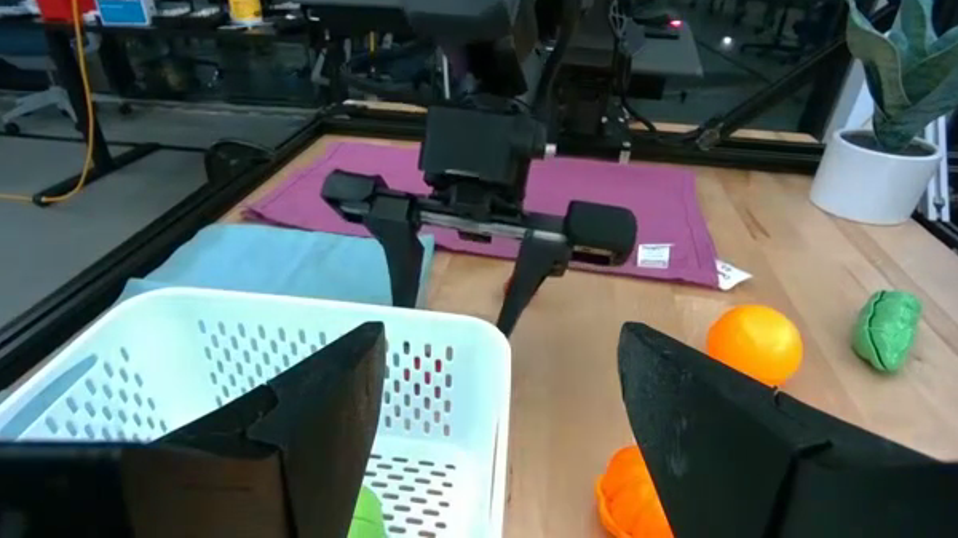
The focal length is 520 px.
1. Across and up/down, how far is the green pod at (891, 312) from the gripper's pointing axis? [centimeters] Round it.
right 30 cm, down 11 cm
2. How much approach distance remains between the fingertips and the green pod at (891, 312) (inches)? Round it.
9 in
